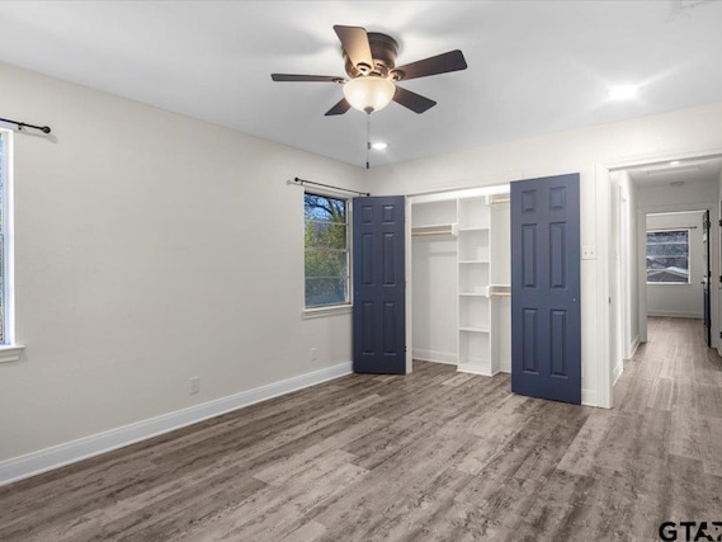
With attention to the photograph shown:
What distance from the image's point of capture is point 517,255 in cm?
435

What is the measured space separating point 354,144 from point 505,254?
2303 mm

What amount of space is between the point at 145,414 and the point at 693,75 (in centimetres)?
475

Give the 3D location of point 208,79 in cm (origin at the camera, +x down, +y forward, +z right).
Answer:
(-135, 296, -107)

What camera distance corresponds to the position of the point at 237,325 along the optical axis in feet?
13.2

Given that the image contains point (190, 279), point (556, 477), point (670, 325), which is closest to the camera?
point (556, 477)

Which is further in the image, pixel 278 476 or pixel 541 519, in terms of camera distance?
pixel 278 476

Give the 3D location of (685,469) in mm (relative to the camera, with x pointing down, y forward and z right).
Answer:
(1281, 2726, 2102)

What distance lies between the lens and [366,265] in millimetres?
5262

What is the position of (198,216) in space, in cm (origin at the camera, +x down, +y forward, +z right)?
(-48, 373, -144)

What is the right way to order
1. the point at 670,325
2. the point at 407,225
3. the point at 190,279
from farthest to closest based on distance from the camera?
the point at 670,325 → the point at 407,225 → the point at 190,279

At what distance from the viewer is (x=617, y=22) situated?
2.28 m

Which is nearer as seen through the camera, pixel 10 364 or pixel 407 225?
pixel 10 364

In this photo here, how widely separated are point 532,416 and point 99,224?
385cm

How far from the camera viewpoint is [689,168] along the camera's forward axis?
18.6 feet

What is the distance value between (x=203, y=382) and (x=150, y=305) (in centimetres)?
86

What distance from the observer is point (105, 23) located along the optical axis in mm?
2283

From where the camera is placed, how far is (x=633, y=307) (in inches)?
262

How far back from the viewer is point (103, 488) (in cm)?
258

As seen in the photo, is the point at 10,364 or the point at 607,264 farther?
the point at 607,264

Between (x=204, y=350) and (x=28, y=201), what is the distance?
1734mm

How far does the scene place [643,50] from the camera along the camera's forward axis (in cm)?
257

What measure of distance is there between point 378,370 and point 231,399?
75.5 inches
